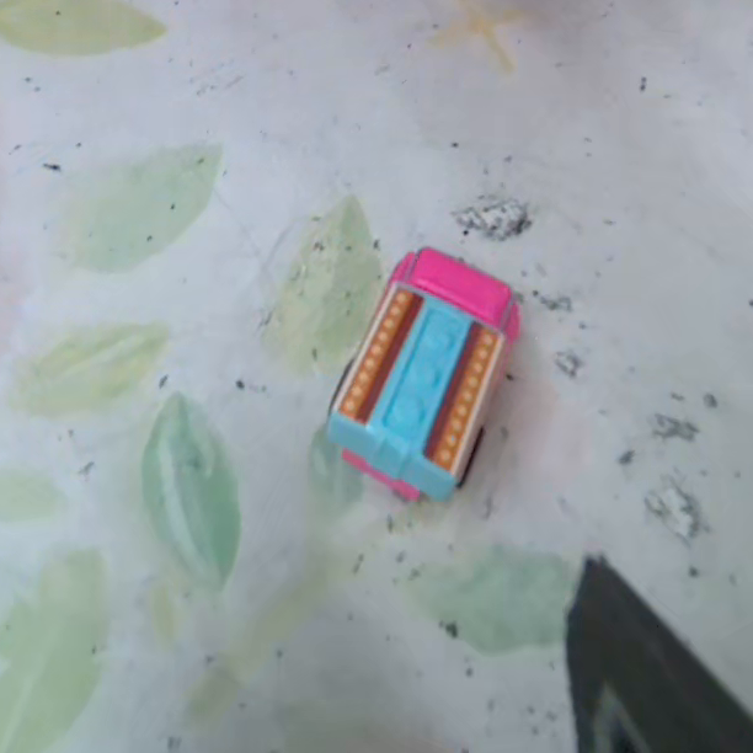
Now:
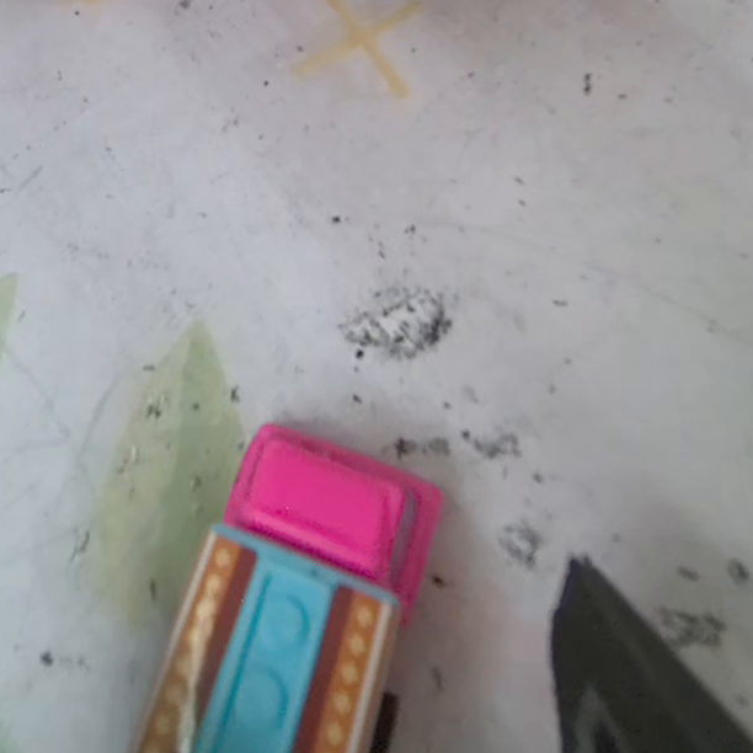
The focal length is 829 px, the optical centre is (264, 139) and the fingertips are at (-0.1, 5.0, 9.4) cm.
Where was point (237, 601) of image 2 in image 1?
[410, 321]
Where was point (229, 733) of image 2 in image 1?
[404, 387]
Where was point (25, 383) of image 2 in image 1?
[227, 215]
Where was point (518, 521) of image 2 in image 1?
[567, 349]
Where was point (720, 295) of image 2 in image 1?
[720, 234]
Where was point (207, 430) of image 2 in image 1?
[355, 264]
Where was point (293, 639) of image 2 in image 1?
[445, 345]
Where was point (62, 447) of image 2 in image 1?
[253, 259]
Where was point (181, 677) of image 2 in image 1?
[375, 355]
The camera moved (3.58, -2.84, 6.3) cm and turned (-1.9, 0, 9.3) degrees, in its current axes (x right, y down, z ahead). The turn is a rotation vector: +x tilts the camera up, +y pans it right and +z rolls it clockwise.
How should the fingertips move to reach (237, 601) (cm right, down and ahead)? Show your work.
In image 1: (410, 321)
Lens distortion: small
Corrected for the turn = (410, 321) rotated by (1.9, 0, -9.3) degrees = (434, 267)
Shift in y = 267 - 601 = -334 px
Pixels from centre = 267 - 139 = 128 px
Depth = (focal length · move down - pixels from centre · move ahead) / shift = (829 · (-2.84) - 128 · 6.3) / (-334) = (-2354.36 - 806.4) / (-334) = -3160.76 / (-334) = 9.5 cm
Right of the camera ≈ -0.3 cm
Down from the camera ≈ 4.9 cm
From the fingertips = (right, down, depth) - fingertips = (-0.3, 4.9, 9.5) - (-0.1, 5.0, 9.4) = (-0.2, -0.1, 0.1) cm
Between the fingers? yes
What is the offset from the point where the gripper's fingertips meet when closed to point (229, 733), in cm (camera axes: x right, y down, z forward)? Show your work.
In image 1: (404, 387)
Lens distortion: small
Corrected for the turn = (404, 387) rotated by (1.9, 0, -9.3) degrees = (438, 332)
Shift in y = 332 - 733 = -401 px
Pixels from centre = 332 - 139 = 193 px
Depth = (focal length · move down - pixels from centre · move ahead) / shift = (829 · (-2.84) - 193 · 6.3) / (-401) = (-2354.36 - 1215.9) / (-401) = -3570.26 / (-401) = 8.9 cm
Right of the camera ≈ -0.4 cm
Down from the camera ≈ 5.9 cm
From the fingertips = (right, down, depth) - fingertips = (-0.4, 5.9, 8.9) - (-0.1, 5.0, 9.4) = (-0.3, 0.9, -0.5) cm
Between the fingers? yes
